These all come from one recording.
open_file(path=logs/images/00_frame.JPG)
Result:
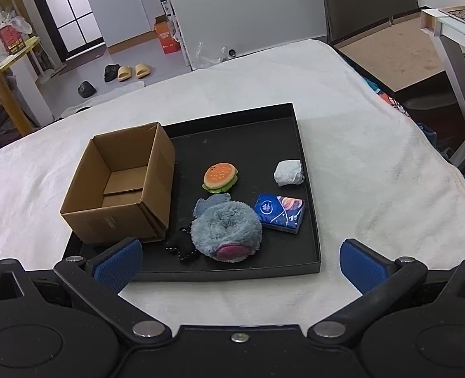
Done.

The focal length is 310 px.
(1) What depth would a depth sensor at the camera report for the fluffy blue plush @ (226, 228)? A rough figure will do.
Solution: Relative to the camera, the fluffy blue plush @ (226, 228) sits at a depth of 0.42 m.
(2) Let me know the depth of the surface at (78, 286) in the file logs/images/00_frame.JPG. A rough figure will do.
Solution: By my estimate, the surface at (78, 286) in the file logs/images/00_frame.JPG is 0.07 m from the camera.
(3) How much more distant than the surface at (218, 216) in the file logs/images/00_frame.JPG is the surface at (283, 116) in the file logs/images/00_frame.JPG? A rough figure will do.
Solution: Depth-wise, the surface at (283, 116) in the file logs/images/00_frame.JPG exceeds the surface at (218, 216) in the file logs/images/00_frame.JPG by 0.19 m.
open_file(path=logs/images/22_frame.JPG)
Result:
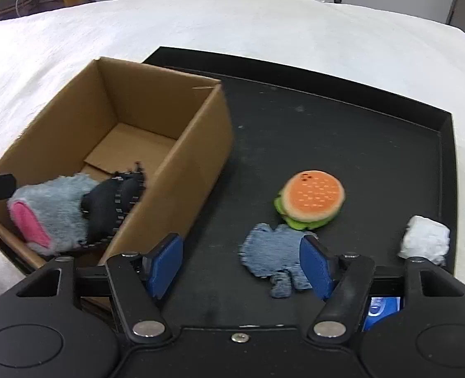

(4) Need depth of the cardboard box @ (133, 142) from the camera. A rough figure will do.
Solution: The distance from the camera to the cardboard box @ (133, 142) is 0.33 m.
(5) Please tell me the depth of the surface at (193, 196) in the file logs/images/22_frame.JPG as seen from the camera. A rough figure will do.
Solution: The distance from the camera to the surface at (193, 196) in the file logs/images/22_frame.JPG is 0.24 m.
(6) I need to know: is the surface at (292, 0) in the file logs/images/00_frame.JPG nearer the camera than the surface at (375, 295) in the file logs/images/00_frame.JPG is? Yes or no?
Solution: no
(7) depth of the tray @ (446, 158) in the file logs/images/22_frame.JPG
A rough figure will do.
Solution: The depth of the tray @ (446, 158) in the file logs/images/22_frame.JPG is 0.29 m.
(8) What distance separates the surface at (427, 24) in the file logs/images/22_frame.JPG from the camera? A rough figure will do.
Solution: The surface at (427, 24) in the file logs/images/22_frame.JPG appears at a camera distance of 0.50 m.
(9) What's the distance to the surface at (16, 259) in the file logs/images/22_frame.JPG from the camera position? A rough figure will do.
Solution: The distance between the lens and the surface at (16, 259) in the file logs/images/22_frame.JPG is 0.24 m.
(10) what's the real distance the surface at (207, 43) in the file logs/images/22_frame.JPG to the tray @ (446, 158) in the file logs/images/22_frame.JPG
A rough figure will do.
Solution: The distance separating the surface at (207, 43) in the file logs/images/22_frame.JPG and the tray @ (446, 158) in the file logs/images/22_frame.JPG is roughly 0.40 m.
